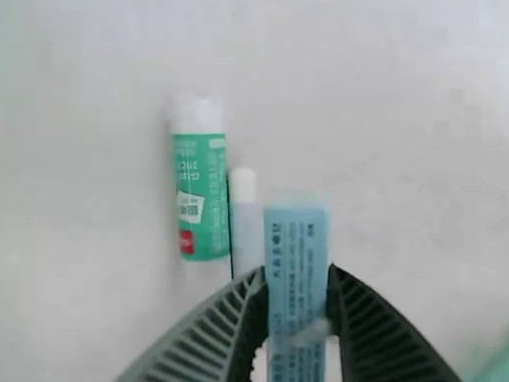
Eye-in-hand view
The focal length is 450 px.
**Question:** Check whether the width of the green glue stick is under 8mm. Return a boolean.
**Answer:** false

**Question:** Give an estimate of the overall length of the green glue stick.
**Answer:** 62mm

**Question:** Which is the more faraway one, the light blue eraser at (x=296, y=227) or the green glue stick?
**Answer:** the green glue stick

